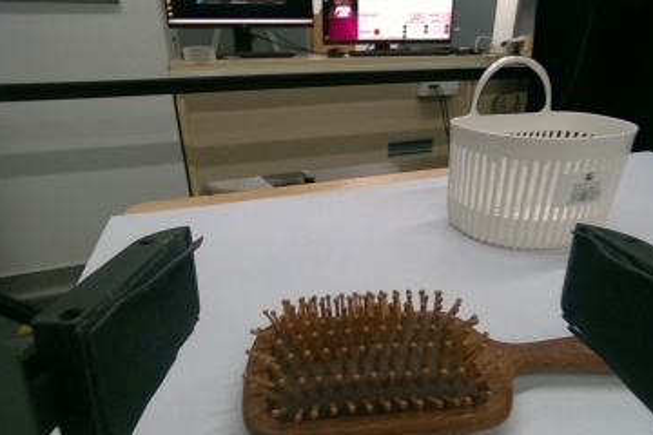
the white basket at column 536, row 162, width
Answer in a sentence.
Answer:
The breadth of the white basket at column 536, row 162 is about 15.9 cm.
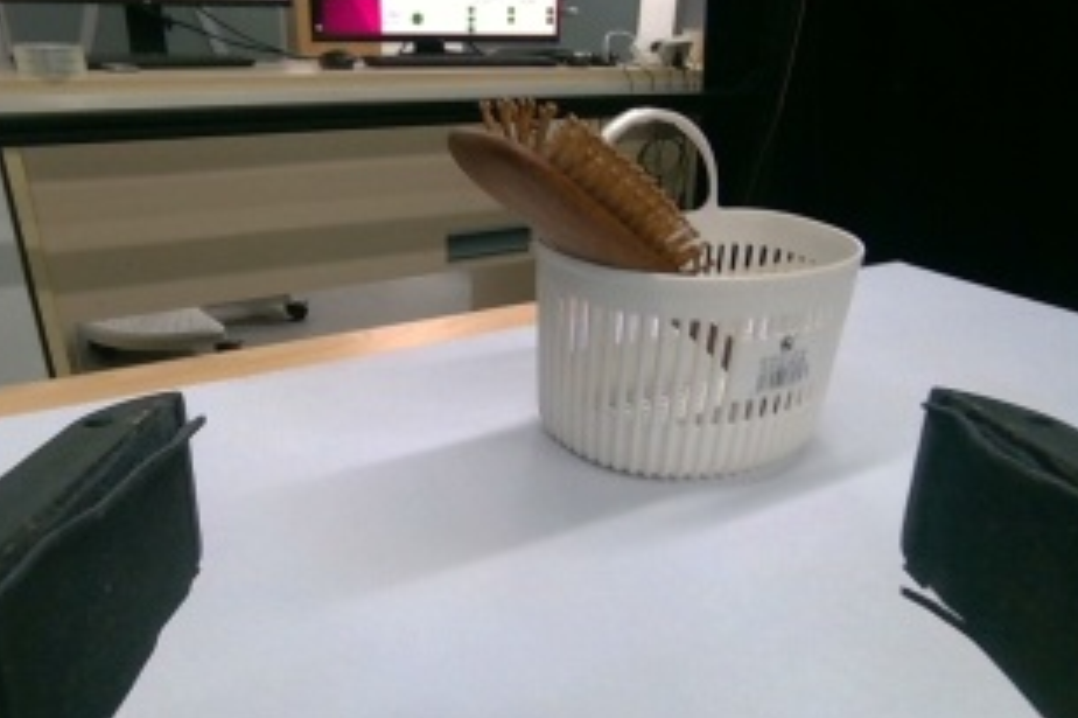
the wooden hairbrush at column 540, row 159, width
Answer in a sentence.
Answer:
The breadth of the wooden hairbrush at column 540, row 159 is about 4.5 cm.
